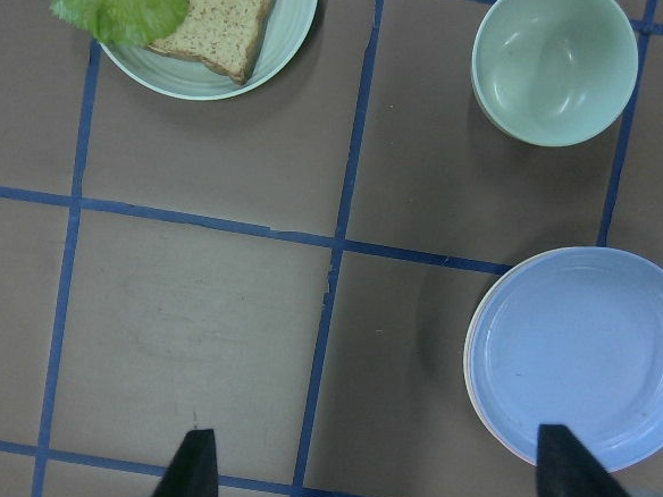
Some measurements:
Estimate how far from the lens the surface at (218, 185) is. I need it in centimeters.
48.2 cm
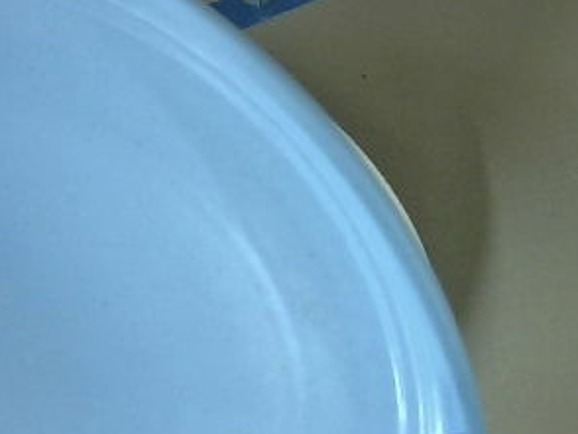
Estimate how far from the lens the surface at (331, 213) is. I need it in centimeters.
18.9 cm
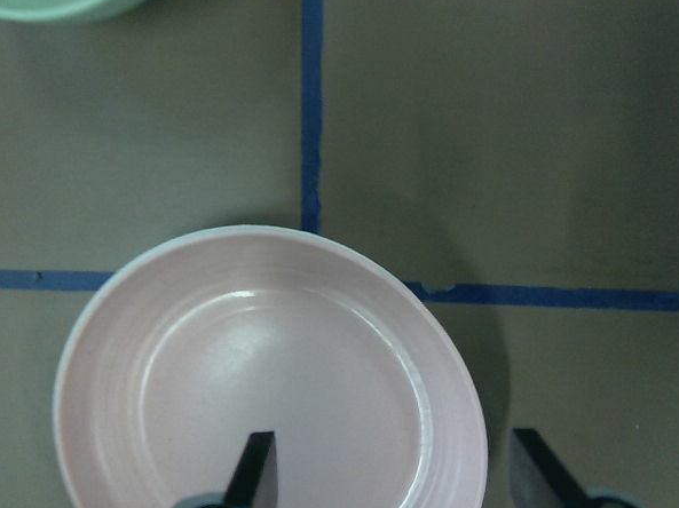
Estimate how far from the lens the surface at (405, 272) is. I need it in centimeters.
26.1 cm
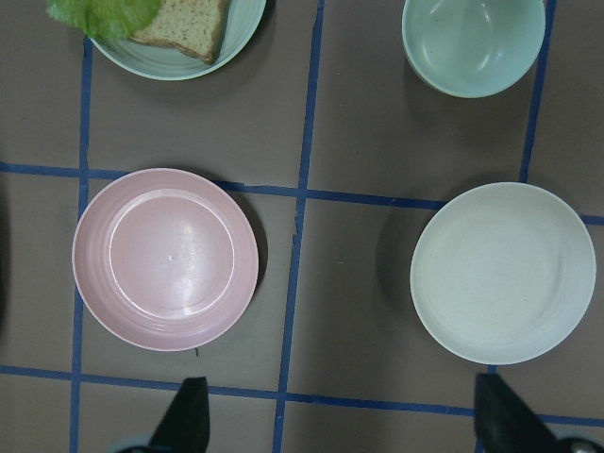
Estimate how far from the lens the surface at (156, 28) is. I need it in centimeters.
44.3 cm
